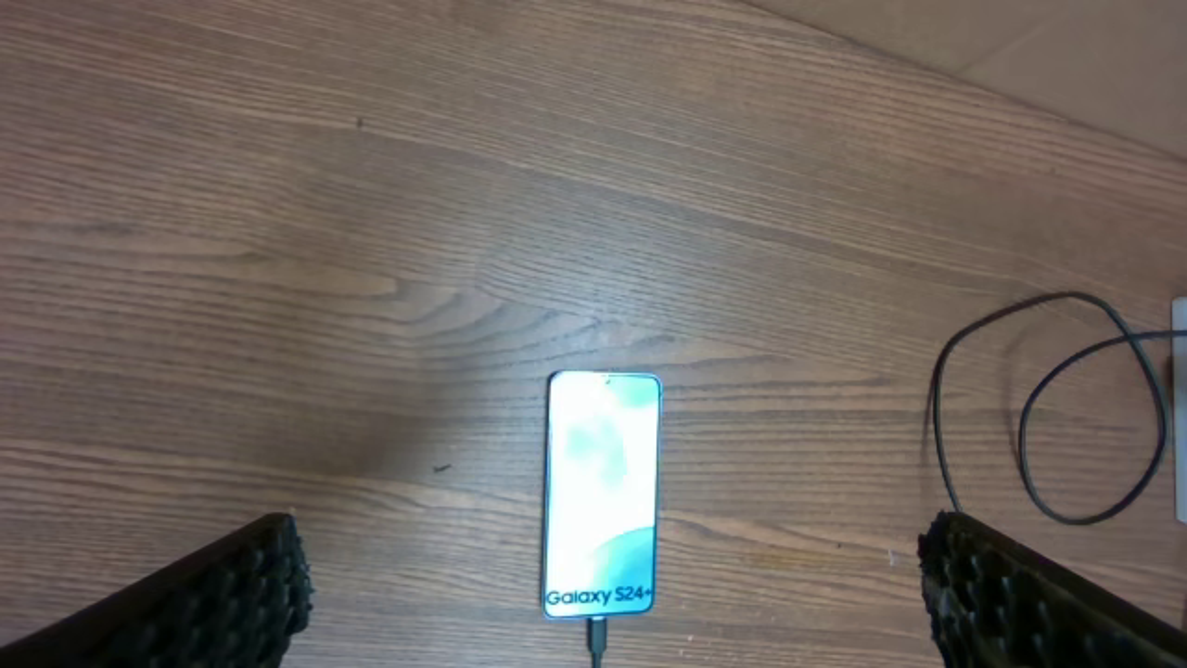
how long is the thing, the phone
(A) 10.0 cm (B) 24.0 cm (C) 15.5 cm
C
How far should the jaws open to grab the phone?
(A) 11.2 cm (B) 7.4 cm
B
